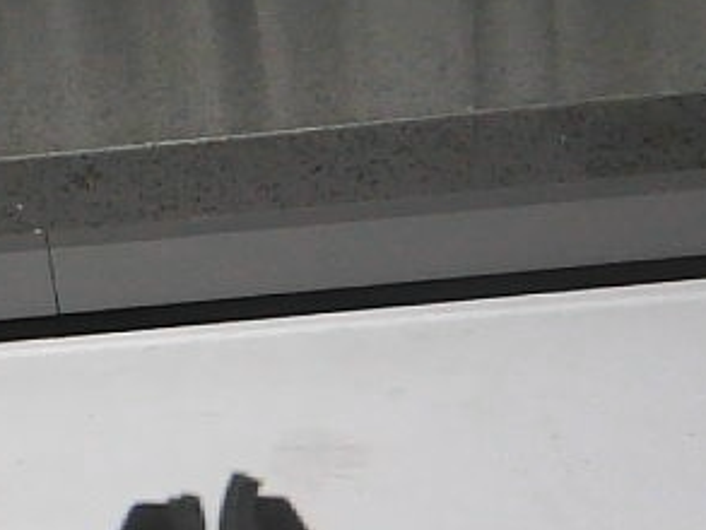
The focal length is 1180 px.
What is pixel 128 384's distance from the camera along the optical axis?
531 mm

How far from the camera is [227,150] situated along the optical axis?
548 mm

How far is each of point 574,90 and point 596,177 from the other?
0.042m

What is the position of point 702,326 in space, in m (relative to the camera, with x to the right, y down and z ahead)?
(0.155, 0.028, 0.559)

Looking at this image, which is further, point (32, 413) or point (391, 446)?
point (32, 413)

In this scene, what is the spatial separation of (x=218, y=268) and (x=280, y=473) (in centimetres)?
15.0

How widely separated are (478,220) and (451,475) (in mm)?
169

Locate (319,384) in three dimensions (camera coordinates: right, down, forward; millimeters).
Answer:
(-15, 53, 524)

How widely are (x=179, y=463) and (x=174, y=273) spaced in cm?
13.5

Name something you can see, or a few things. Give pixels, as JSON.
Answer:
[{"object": "grey stone ledge", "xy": [153, 71]}]

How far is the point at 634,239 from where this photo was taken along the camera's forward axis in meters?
0.603

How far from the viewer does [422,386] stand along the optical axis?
519 millimetres

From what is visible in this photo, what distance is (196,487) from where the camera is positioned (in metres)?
0.454

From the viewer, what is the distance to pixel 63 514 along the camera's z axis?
17.31 inches

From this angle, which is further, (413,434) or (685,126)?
(685,126)

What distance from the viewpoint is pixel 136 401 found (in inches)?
20.37

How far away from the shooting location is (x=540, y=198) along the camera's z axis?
0.586 metres

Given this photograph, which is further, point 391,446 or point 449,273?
point 449,273
